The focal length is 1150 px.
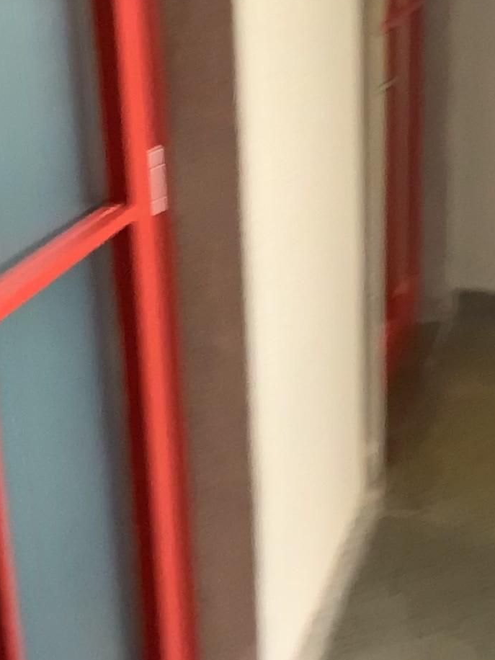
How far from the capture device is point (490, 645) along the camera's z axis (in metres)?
2.37

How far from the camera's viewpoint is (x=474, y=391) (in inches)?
137

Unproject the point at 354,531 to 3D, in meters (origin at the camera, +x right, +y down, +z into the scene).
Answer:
(0.25, 0.48, 2.76)

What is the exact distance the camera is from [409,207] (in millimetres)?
3598

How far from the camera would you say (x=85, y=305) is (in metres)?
1.65

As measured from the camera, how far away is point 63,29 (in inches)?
54.7

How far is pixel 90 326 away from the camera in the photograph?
161 centimetres

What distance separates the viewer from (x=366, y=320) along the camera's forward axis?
2845 millimetres

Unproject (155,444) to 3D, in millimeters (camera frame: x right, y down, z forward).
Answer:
(-134, 166, 1685)

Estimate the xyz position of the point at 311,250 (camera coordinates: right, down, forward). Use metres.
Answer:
(0.12, -0.15, 2.22)

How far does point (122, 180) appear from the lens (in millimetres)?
1502

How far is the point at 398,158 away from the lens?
3.42 m

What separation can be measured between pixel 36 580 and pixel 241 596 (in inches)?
13.4
